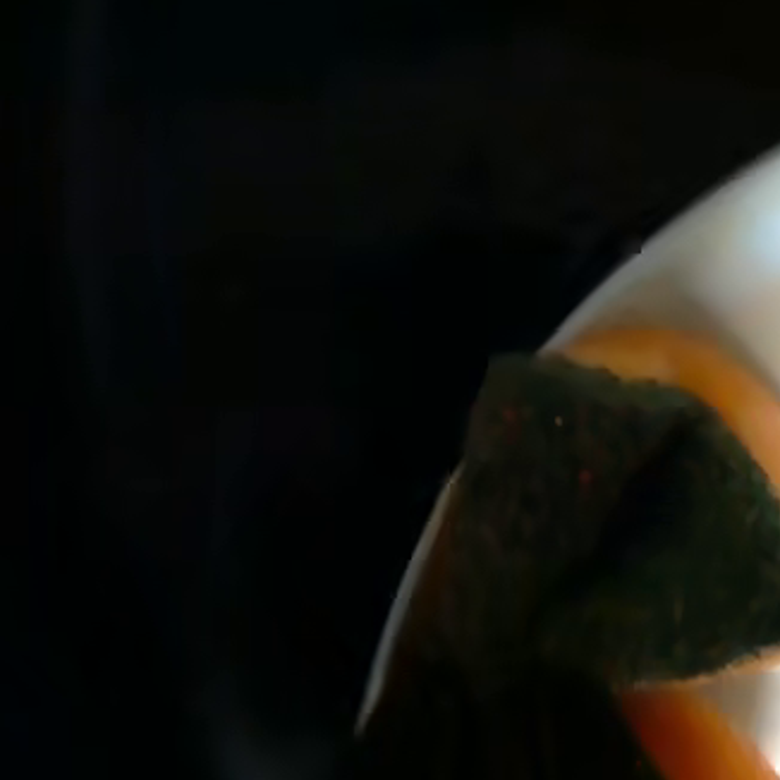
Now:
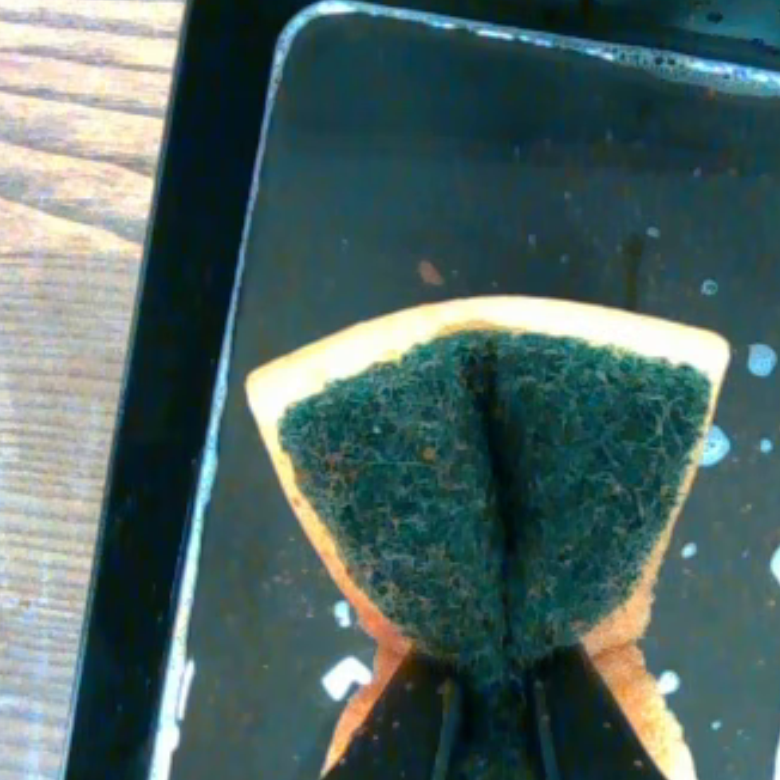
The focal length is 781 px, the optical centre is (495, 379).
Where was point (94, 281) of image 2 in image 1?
out of view
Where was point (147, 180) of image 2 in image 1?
out of view
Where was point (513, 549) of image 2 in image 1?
moved
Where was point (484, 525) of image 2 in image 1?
moved
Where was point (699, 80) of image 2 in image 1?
out of view
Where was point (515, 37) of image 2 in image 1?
out of view
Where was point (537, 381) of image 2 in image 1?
moved
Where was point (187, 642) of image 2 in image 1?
out of view
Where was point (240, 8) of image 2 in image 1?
out of view
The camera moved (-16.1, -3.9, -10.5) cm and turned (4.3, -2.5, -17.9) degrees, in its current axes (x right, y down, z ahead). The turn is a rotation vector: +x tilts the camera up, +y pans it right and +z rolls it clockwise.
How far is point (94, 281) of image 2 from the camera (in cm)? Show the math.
In image 1: out of view, so can't triangulate
Depth ≈ 21.2 cm
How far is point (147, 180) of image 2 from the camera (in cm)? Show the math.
In image 1: out of view, so can't triangulate
Depth ≈ 21.1 cm
